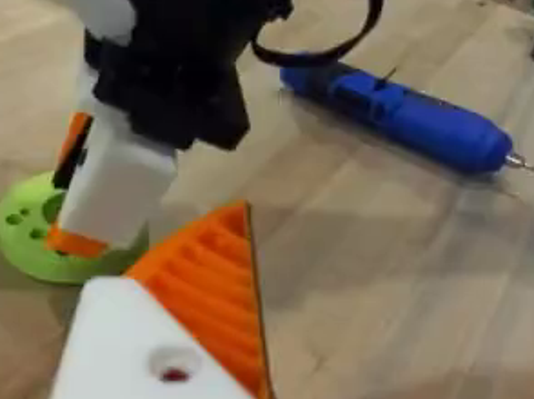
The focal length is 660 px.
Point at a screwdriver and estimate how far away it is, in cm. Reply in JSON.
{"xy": [420, 120], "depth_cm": 53.1}
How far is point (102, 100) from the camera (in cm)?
25.7
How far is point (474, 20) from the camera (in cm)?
83.5
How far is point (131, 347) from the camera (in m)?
0.152
